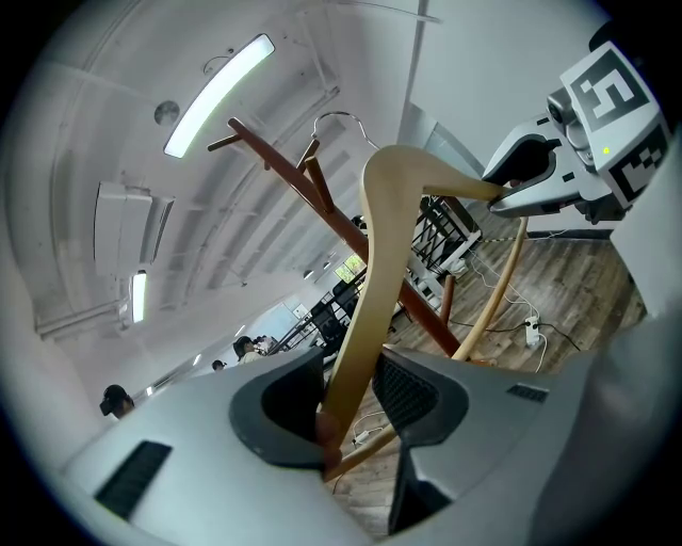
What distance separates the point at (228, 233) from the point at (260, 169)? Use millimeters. I'd say 1634mm.
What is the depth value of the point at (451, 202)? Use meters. Estimated at 2.363m.
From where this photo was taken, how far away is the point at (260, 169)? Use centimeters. 215.7cm.
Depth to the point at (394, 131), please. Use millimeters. About 1964mm from the camera.
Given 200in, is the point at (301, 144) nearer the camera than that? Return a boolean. True
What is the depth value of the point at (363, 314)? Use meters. I'd say 0.097m.
